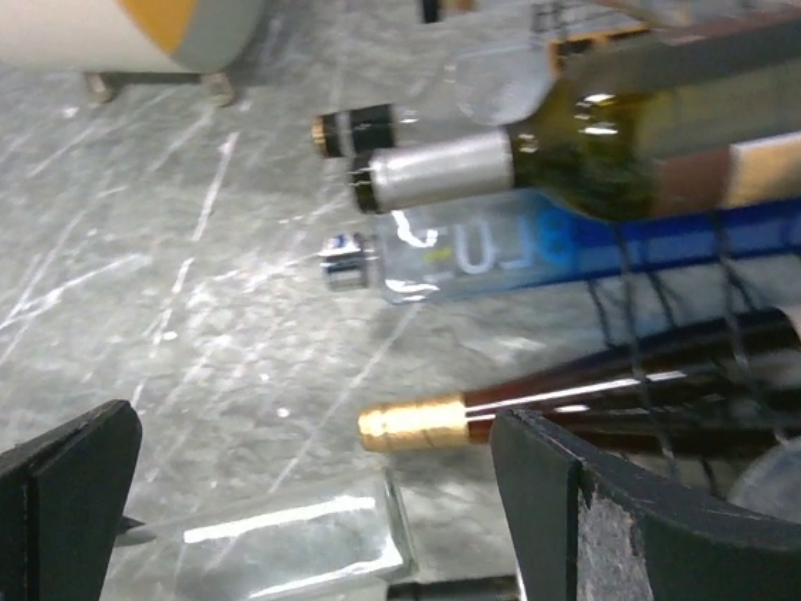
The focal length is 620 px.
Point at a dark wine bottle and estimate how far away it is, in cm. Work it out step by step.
Pixel: (754, 107)
Endpoints: (629, 40), (659, 216)
Apparent span = sqrt((659 - 629)**2 + (216 - 40)**2) = 179 px
Actual span ~ 6.9 cm
Depth = focal length * actual span / apparent span = 620 * 6.9 / 179 = 23.9 cm
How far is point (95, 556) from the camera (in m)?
0.123
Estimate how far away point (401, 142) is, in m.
0.392
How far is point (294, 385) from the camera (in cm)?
42.6
